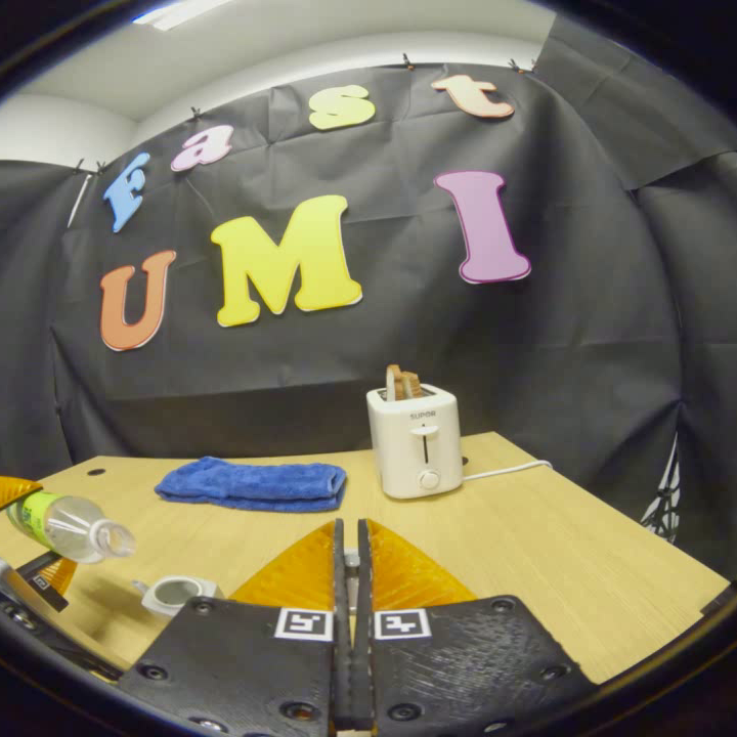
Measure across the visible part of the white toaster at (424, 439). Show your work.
Actual size ~ 12.2 cm
Opposite edges: (373, 445), (459, 436)
Size in the image = sqrt((459 - 373)**2 + (445 - 436)**2) = 86 px
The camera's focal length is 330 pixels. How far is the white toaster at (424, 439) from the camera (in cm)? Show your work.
Distance = focal length * actual size / size in the image = 330 * 12.2 / 86 = 46.8 cm
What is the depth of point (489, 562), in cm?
26.3
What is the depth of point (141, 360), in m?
0.745
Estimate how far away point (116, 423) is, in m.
0.761
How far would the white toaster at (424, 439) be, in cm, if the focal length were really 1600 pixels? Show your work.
Distance = focal length * actual size / size in the image = 1600 * 12.2 / 86 = 227.0 cm
